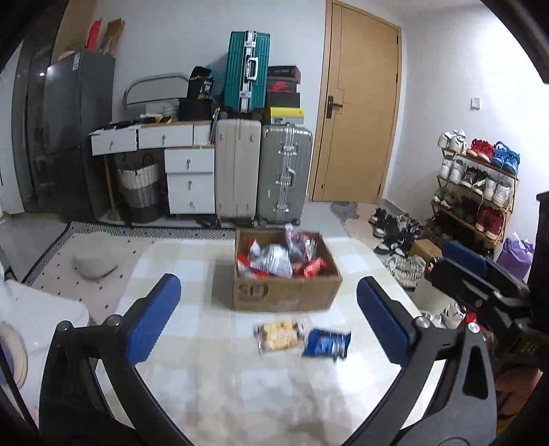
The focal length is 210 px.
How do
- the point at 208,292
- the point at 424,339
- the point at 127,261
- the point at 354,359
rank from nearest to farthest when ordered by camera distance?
the point at 424,339, the point at 354,359, the point at 208,292, the point at 127,261

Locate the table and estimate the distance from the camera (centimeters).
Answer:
[205,377], 31.4 centimeters

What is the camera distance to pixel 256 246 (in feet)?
1.853

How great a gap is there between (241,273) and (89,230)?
1.999 meters

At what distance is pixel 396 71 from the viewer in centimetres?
207.0

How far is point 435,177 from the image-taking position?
2.013 meters

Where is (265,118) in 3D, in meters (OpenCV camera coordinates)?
(-0.021, -0.782, 1.557)

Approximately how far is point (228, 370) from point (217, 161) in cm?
139.6

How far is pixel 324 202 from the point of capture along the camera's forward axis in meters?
2.706

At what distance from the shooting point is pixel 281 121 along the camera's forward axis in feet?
5.209

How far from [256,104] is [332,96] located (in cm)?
125.9

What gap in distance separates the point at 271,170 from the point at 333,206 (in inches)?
52.32

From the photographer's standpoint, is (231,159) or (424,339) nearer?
(424,339)

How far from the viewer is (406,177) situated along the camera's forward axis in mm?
2560

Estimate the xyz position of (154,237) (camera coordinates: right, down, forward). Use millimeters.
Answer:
(-962, 180, 1604)

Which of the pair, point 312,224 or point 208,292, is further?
point 312,224

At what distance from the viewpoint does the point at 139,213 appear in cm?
164.2

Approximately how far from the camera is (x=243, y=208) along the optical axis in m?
1.715
